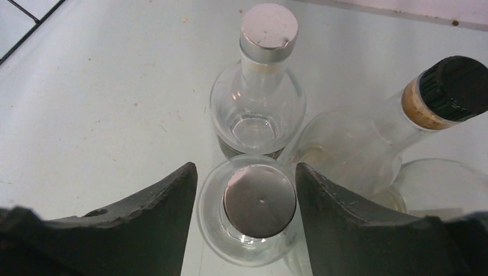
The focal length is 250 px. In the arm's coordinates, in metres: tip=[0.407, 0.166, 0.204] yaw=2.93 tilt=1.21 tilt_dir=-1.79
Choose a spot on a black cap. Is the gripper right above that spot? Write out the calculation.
Black cap: pixel (454, 80)
Where the gripper would land: (245, 198)
Gap right in the image ~ 0.089 m
Gap up in the image ~ 0.024 m
Image right, in the arm's axes = (cos(yaw), sin(yaw)) = (cos(2.93), sin(2.93)) = (-0.978, 0.210)
Image up, in the arm's axes = (-sin(yaw), cos(yaw)) = (-0.210, -0.978)
Move = gap right * image right + gap up * image up = 0.089 * (-0.978, 0.210) + 0.024 * (-0.210, -0.978) = (-0.092, -0.005) m
Goal = tip + move = (0.407, 0.166) + (-0.092, -0.005) = (0.315, 0.161) m
Distance to move = sqrt((-0.092)**2 + (-0.005)**2) = 0.092 m
Lined up (within 0.02 m)? 0.092 >= 0.02, so no
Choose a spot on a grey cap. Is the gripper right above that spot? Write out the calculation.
Grey cap: pixel (259, 201)
Where the gripper would land: (245, 198)
Gap right in the image ~ 0.006 m
Gap up in the image ~ -0.023 m
Image right, in the arm's axes = (cos(yaw), sin(yaw)) = (cos(2.93), sin(2.93)) = (-0.978, 0.210)
Image up, in the arm's axes = (-sin(yaw), cos(yaw)) = (-0.210, -0.978)
Move = gap right * image right + gap up * image up = 0.006 * (-0.978, 0.210) + (-0.023) * (-0.210, -0.978) = (-0.001, 0.024) m
Goal = tip + move = (0.407, 0.166) + (-0.001, 0.024) = (0.406, 0.190) m
Distance to move = sqrt((-0.001)**2 + 0.024**2) = 0.024 m
Lined up (within 0.02 m)? 0.024 >= 0.02, so no
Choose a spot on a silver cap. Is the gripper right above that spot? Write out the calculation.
Silver cap: pixel (268, 26)
Where the gripper would land: (245, 198)
Gap right in the image ~ 0.014 m
Gap up in the image ~ 0.070 m
Image right, in the arm's axes = (cos(yaw), sin(yaw)) = (cos(2.93), sin(2.93)) = (-0.978, 0.210)
Image up, in the arm's axes = (-sin(yaw), cos(yaw)) = (-0.210, -0.978)
Move = gap right * image right + gap up * image up = 0.014 * (-0.978, 0.210) + 0.070 * (-0.210, -0.978) = (-0.028, -0.066) m
Goal = tip + move = (0.407, 0.166) + (-0.028, -0.066) = (0.379, 0.100) m
Distance to move = sqrt((-0.028)**2 + (-0.066)**2) = 0.072 m
Lined up (within 0.02 m)? 0.072 >= 0.02, so no
